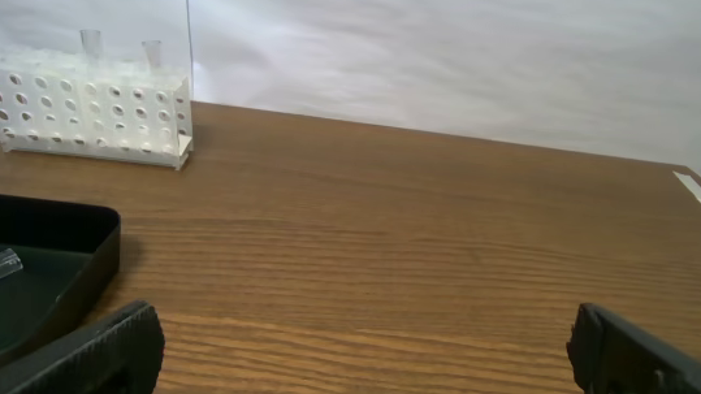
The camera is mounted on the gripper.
- 60 centimeters forward along the gripper axis — would that still leave it short of the translucent white perforated rack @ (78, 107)? Answer yes or no.
= no
- Is the target, the translucent white perforated rack, left or right of where the fingers are?
= left
